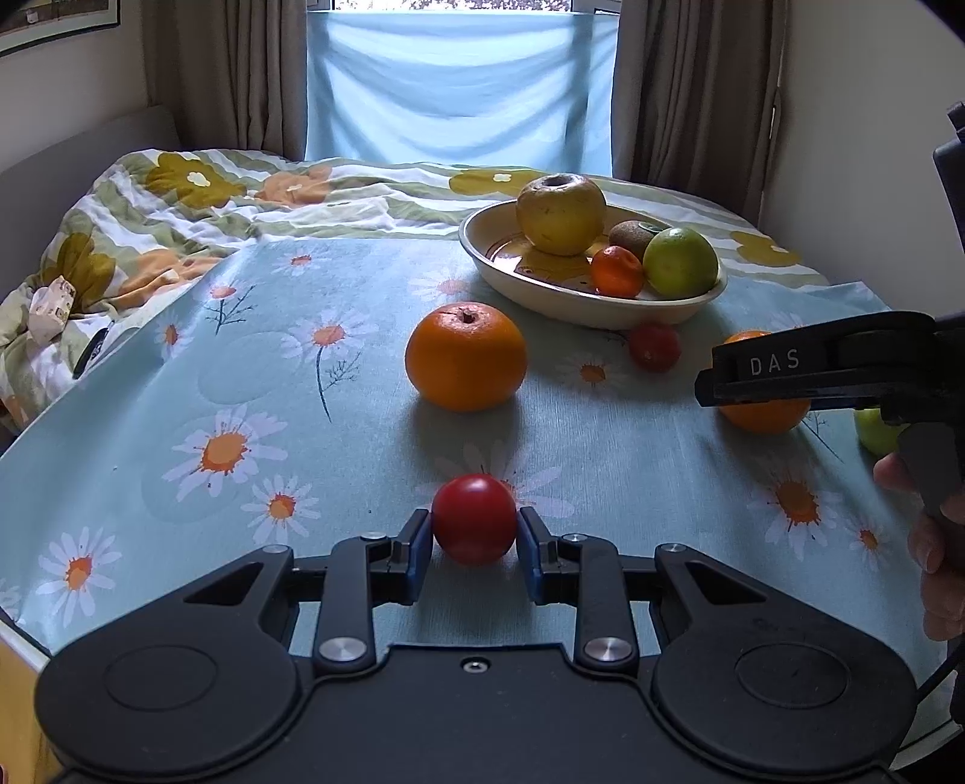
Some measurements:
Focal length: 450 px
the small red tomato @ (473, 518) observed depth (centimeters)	14.0
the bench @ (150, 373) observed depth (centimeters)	23.7
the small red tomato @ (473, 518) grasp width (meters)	0.028
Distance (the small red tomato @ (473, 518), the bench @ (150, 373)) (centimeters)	24.0
